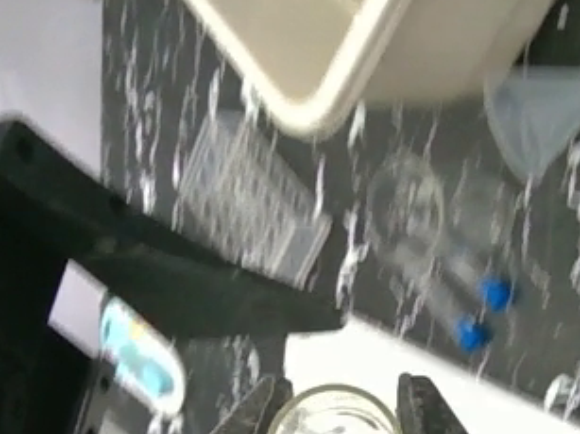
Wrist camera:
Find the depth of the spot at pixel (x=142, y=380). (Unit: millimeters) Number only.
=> 817
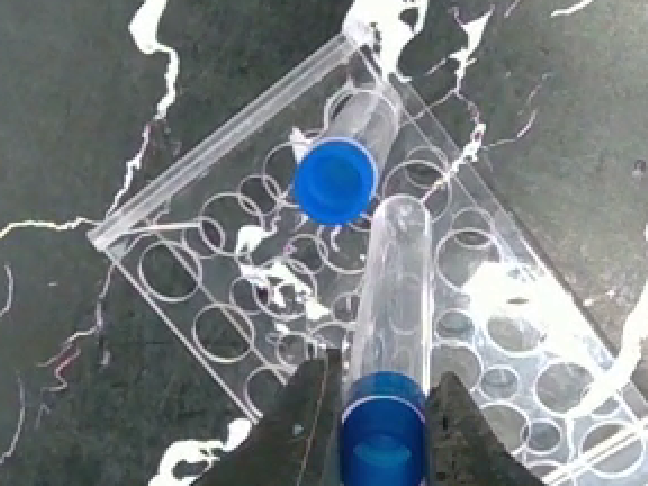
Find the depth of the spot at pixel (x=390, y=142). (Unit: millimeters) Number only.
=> 236
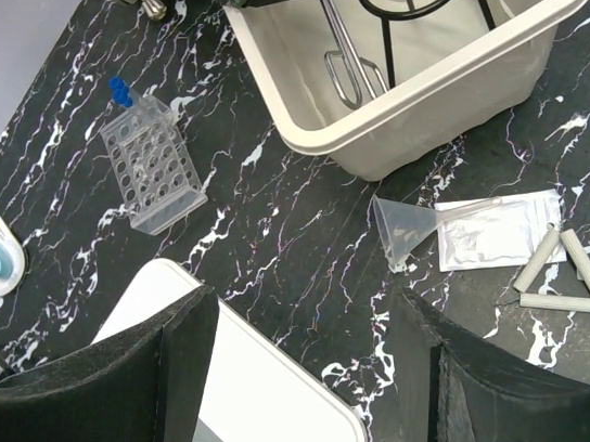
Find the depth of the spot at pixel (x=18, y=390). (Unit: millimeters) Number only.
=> 69
